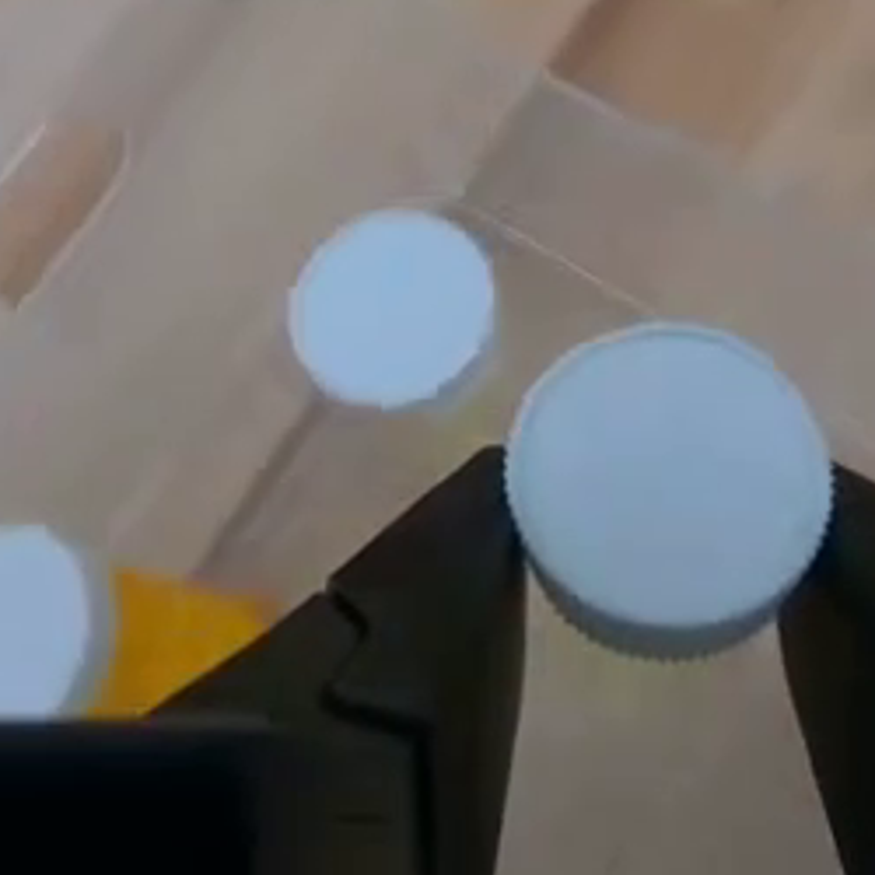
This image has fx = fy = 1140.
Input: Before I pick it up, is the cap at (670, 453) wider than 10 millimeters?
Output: yes
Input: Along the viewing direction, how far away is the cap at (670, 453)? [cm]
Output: 8.8 centimeters
